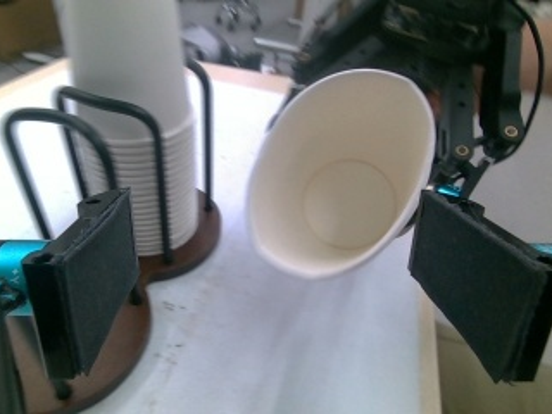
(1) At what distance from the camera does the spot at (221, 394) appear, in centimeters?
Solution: It's roughly 20.8 cm from the lens.
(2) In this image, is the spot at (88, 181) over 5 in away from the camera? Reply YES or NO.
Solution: YES.
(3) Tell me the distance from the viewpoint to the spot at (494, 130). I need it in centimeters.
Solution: Somewhere near 17.3 cm.
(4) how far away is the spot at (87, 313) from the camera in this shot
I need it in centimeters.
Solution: Roughly 7.2 cm from the viewpoint.
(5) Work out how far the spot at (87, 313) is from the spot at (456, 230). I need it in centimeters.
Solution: Roughly 8.5 cm in a straight line.
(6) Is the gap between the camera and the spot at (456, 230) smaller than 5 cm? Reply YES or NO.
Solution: NO.
